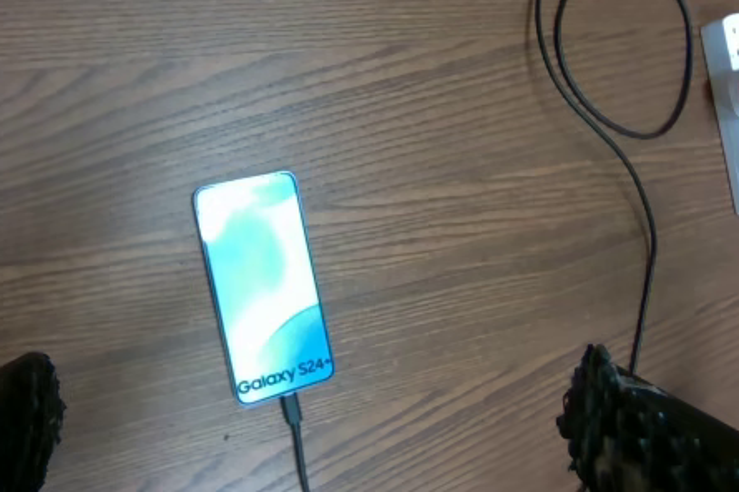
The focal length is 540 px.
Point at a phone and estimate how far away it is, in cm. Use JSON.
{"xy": [249, 210], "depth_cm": 38.9}
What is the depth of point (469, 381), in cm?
44.9
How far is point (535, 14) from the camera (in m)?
0.491
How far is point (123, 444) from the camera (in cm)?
36.2
